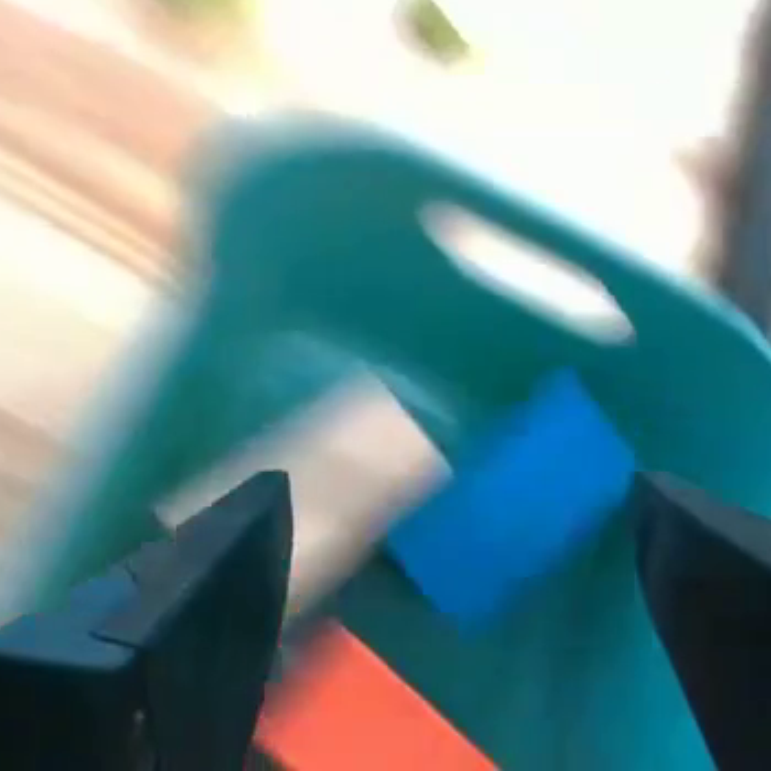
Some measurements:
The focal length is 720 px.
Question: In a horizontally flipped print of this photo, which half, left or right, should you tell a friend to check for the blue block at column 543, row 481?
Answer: left

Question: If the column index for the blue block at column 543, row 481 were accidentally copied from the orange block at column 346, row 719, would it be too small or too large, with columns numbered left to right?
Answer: too small

